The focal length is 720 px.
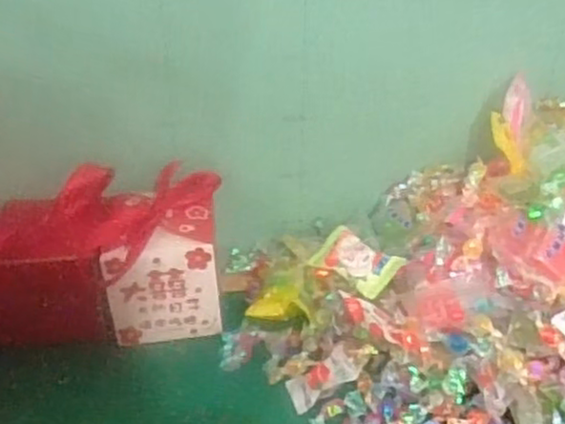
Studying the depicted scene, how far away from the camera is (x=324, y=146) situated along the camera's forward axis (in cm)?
58.8

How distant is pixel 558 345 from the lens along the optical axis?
48.6cm

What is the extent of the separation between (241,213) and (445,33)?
8.75 inches

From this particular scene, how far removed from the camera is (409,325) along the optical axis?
508mm

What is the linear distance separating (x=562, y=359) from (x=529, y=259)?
0.236 ft

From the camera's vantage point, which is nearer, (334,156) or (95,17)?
(95,17)

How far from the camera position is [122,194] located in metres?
0.57

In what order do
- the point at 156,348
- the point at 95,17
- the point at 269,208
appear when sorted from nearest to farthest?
the point at 95,17 → the point at 156,348 → the point at 269,208

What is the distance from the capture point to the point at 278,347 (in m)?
0.55

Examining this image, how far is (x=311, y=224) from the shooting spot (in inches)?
24.74

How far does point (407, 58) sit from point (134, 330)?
300 millimetres

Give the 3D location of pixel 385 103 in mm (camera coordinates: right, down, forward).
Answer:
(83, -88, 582)

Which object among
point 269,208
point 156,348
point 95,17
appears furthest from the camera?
point 269,208

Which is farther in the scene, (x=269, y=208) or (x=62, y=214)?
(x=269, y=208)

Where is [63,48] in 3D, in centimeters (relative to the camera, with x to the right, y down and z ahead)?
(-15.5, -11.6, 51.5)

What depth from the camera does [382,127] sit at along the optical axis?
1.942 feet

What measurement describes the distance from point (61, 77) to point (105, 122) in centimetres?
4.6

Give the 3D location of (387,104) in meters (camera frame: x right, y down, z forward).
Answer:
(0.086, -0.087, 0.583)

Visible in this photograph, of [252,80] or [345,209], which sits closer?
[252,80]

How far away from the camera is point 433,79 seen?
1.893 feet

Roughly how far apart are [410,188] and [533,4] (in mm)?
171

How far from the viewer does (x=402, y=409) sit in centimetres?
49.9

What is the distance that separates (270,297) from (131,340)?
112mm
